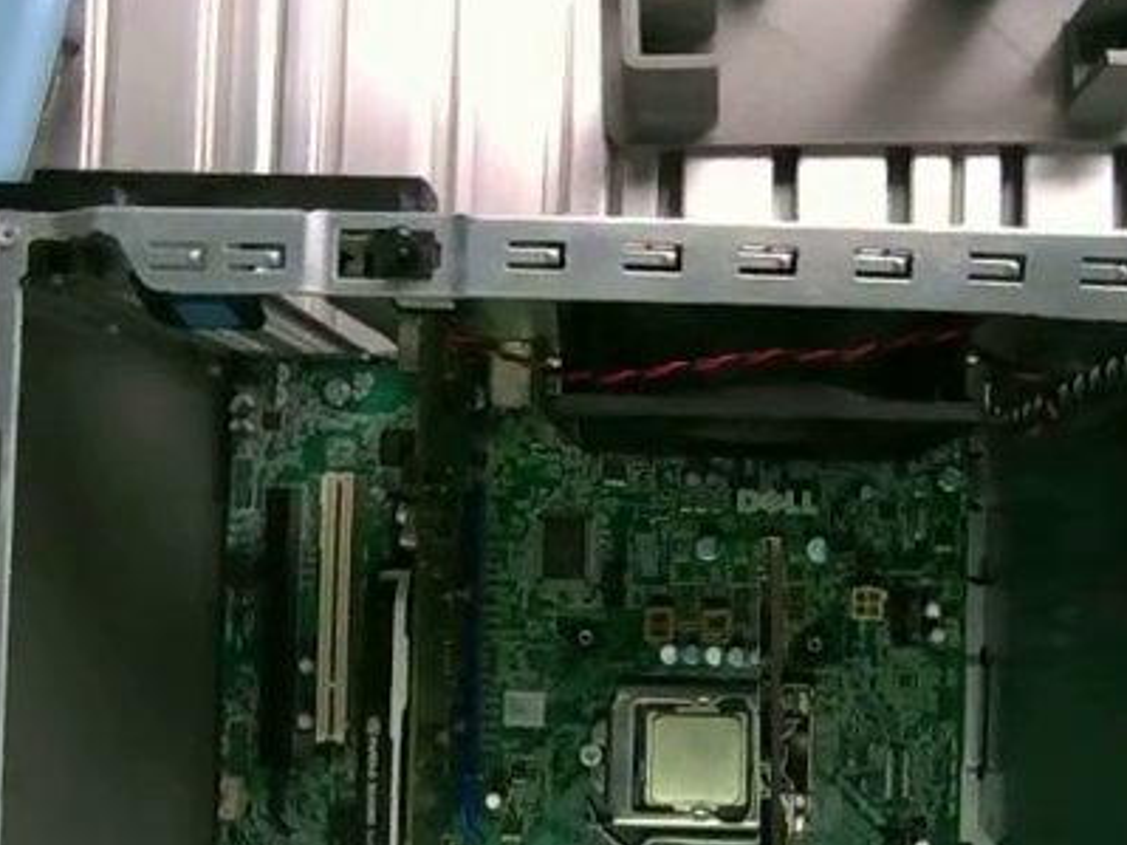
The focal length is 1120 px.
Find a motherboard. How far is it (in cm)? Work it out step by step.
Pixel: (498, 781)
Edges: (225, 720), (961, 756)
Size in pixels = sqrt((961 - 225)**2 + (756 - 720)**2) = 737 px
True size ~ 24.2 cm
Depth = focal length * true size / size in pixels = 1120 * 24.2 / 737 = 36.8 cm
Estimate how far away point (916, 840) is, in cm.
36.8
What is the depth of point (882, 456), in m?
0.331
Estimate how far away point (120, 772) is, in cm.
31.0
